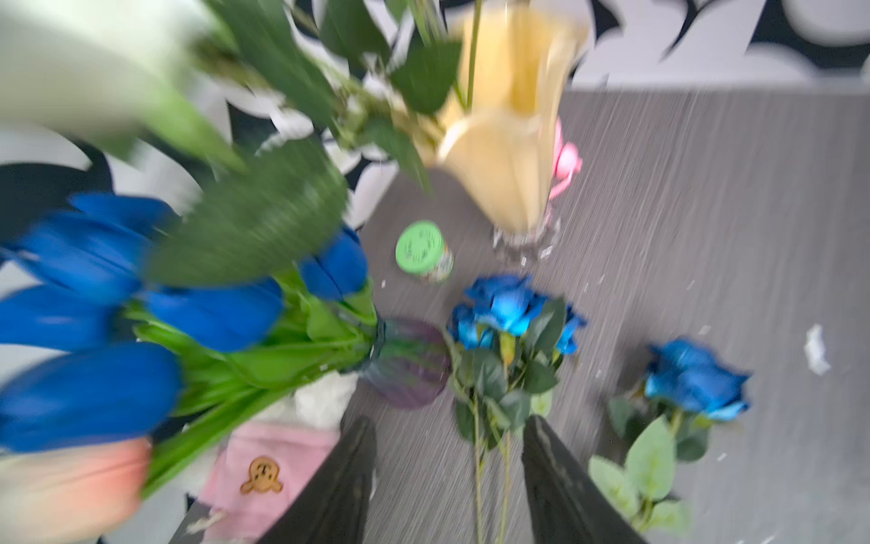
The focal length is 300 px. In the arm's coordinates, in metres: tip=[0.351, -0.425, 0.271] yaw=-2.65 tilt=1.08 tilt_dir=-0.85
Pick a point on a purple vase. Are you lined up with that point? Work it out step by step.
Purple vase: pixel (408, 363)
Spot straight below the gripper: (549, 454)
Offset right in the image ≈ -0.112 m
Offset up in the image ≈ 0.073 m
Image right, in the arm's axes = (cos(yaw), sin(yaw)) = (cos(-2.65), sin(-2.65)) = (-0.882, -0.472)
Image up, in the arm's axes = (-sin(yaw), cos(yaw)) = (0.472, -0.882)
Move = offset right × image right + offset up × image up = -0.112 × (-0.882, -0.472) + 0.073 × (0.472, -0.882) = (0.133, -0.012) m
New position = tip + move = (0.351, -0.425) + (0.133, -0.012) = (0.484, -0.437) m
Distance to move = √(0.133² + (-0.012)²) = 0.134 m
Lined up (within 0.02 m)? 0.134 ≥ 0.02, so no
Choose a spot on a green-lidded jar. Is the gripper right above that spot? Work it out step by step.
Green-lidded jar: pixel (422, 245)
Spot straight below the gripper: (549, 454)
Offset right in the image ≈ -0.112 m
Offset up in the image ≈ 0.221 m
Image right, in the arm's axes = (cos(yaw), sin(yaw)) = (cos(-2.65), sin(-2.65)) = (-0.882, -0.472)
Image up, in the arm's axes = (-sin(yaw), cos(yaw)) = (0.472, -0.882)
Move = offset right × image right + offset up × image up = -0.112 × (-0.882, -0.472) + 0.221 × (0.472, -0.882) = (0.203, -0.142) m
New position = tip + move = (0.351, -0.425) + (0.203, -0.142) = (0.554, -0.567) m
Distance to move = √(0.203² + (-0.142)²) = 0.248 m
Lined up (within 0.02 m)? 0.248 ≥ 0.02, so no
